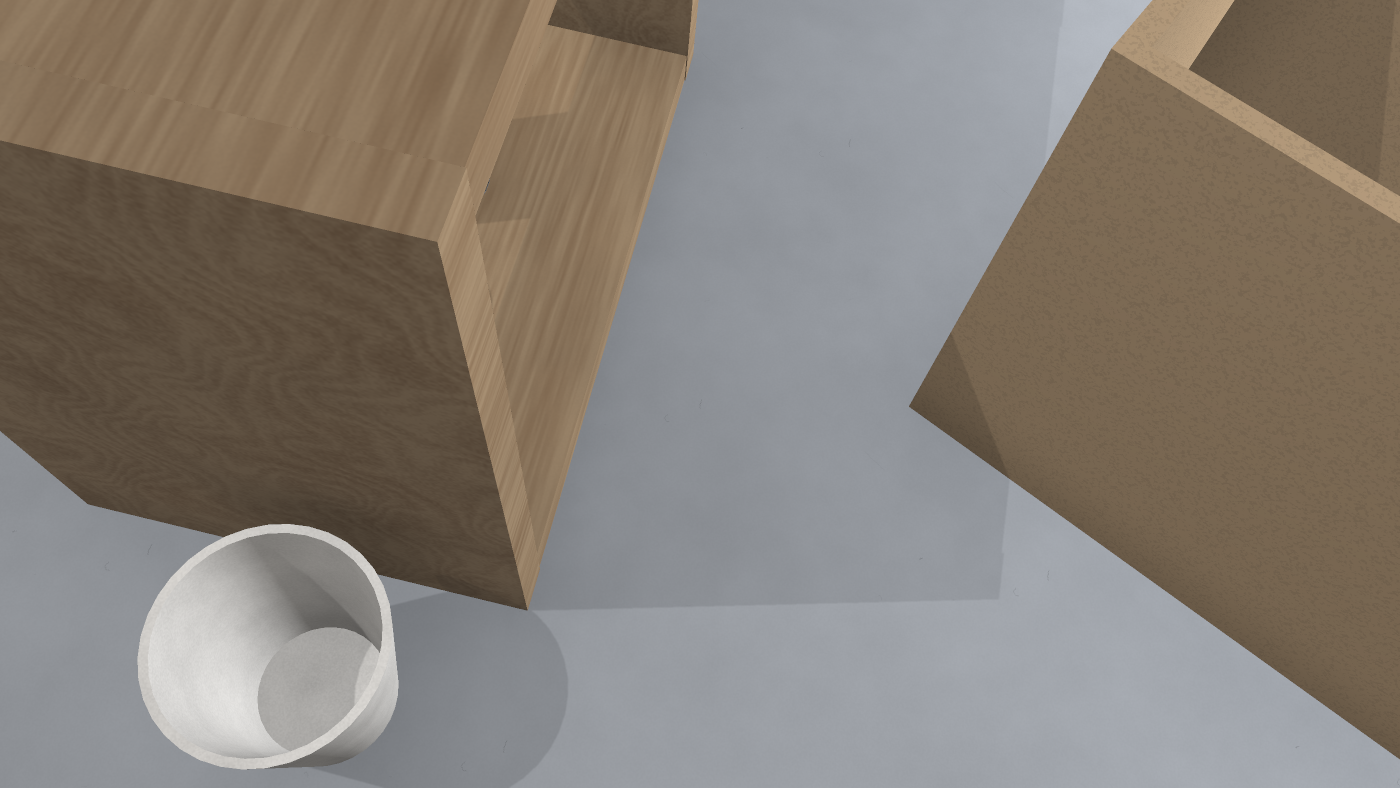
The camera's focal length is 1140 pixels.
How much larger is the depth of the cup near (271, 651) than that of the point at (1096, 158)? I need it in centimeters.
9.7
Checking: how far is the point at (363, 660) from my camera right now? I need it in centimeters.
42.5
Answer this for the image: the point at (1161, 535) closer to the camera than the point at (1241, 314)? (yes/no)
No.
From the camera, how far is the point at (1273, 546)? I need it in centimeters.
39.8
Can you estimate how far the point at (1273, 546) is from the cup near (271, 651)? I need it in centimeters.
36.2
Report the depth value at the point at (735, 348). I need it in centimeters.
49.8
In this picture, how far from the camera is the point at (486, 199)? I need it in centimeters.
50.1
